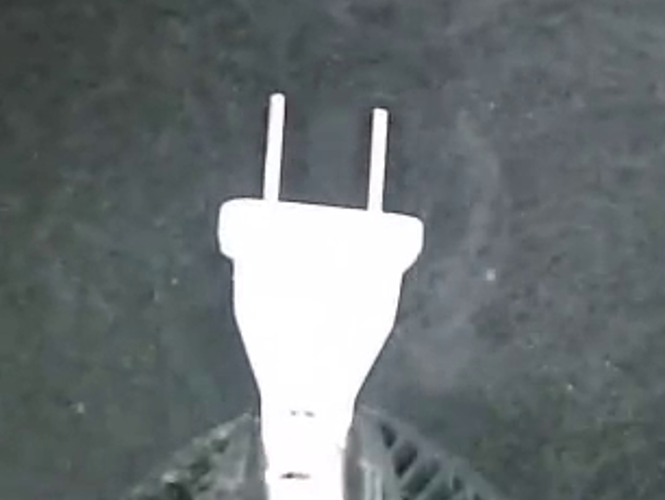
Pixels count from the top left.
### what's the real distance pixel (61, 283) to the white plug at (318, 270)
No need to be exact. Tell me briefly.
About 0.04 meters apart.

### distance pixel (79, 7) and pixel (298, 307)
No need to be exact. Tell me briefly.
Around 0.05 meters.

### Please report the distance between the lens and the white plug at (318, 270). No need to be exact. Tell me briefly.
About 0.13 meters from the camera.

